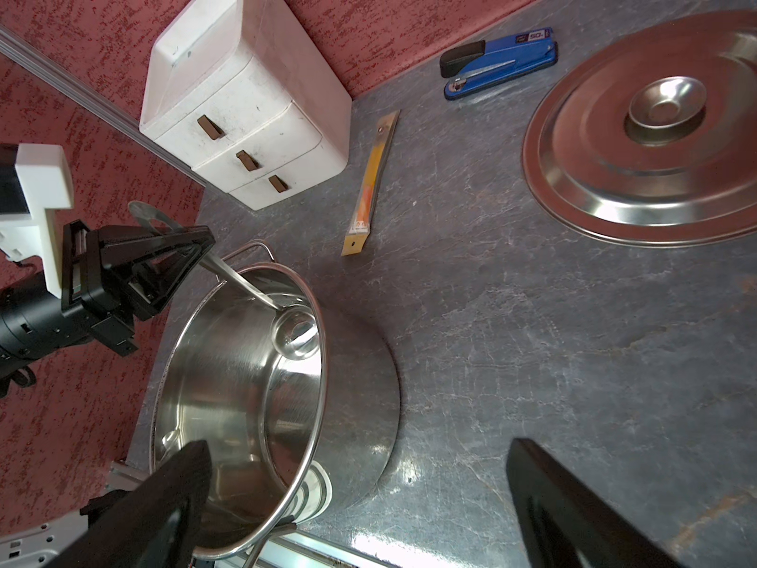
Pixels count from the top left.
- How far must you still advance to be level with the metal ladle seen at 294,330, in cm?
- 35.1 centimeters.
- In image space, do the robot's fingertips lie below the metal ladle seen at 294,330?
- Yes.
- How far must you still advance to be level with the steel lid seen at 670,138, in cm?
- 28.0 centimeters.
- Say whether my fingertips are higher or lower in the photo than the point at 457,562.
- Higher.
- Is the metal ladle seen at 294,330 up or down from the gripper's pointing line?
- Down.
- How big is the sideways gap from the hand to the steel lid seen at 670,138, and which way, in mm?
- Right: 312 millimeters.
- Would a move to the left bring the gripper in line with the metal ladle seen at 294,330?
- Yes.
